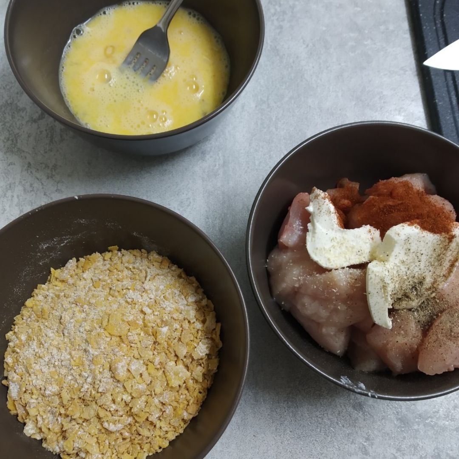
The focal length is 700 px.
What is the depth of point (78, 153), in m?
0.48
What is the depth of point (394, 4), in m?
0.52
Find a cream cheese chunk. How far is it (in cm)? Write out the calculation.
Location: (336, 236)
Opposite edges: (306, 207), (366, 262)
Span in the image = √((366 - 306)² + (262 - 207)²) = 81 px
Real span ≈ 4.8 cm
Depth = focal length × real span / span in the image = 700 × 4.8 / 81 = 41.5 cm
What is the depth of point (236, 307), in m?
0.41
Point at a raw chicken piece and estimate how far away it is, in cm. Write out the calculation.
Location: (401, 207)
Opposite edges: (353, 207), (453, 208)
Span in the image = √((453 - 353)² + (208 - 207)²) = 100 px
Real span ≈ 6.0 cm
Depth = focal length × real span / span in the image = 700 × 6.0 / 100 = 42.0 cm
